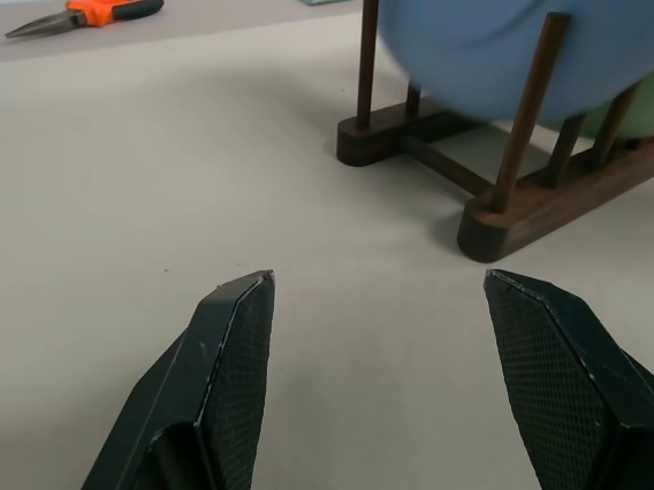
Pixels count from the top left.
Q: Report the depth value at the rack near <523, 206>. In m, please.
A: Around 0.205 meters
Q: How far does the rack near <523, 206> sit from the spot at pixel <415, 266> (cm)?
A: Around 5.9 centimeters
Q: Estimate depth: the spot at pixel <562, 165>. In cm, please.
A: Around 20.8 centimeters
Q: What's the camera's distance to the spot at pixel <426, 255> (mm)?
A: Around 202 millimeters
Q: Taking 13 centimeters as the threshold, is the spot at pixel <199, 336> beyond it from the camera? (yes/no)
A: No
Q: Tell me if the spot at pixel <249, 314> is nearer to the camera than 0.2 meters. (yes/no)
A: Yes
